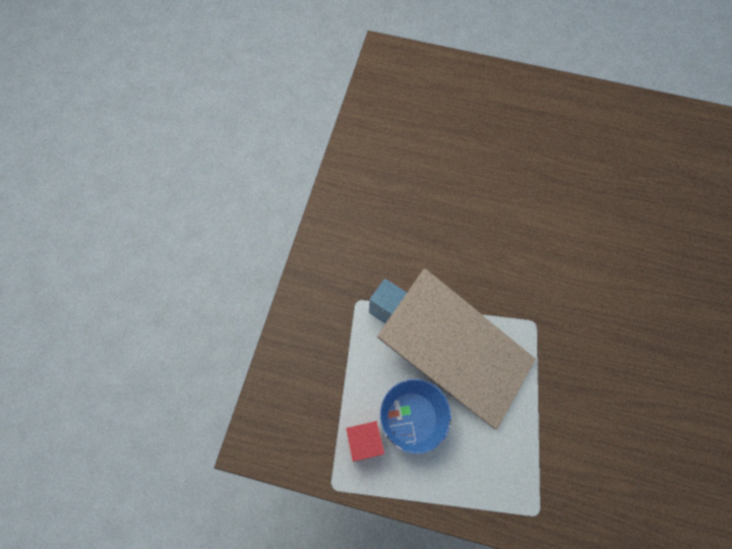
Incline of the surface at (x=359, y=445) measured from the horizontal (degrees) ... 0
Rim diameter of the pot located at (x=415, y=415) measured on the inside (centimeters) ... 9.9
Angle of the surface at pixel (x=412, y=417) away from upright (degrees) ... 90
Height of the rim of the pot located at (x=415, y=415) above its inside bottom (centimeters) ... 4.2
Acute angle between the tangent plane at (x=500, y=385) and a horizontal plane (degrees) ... 18
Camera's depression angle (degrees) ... 68
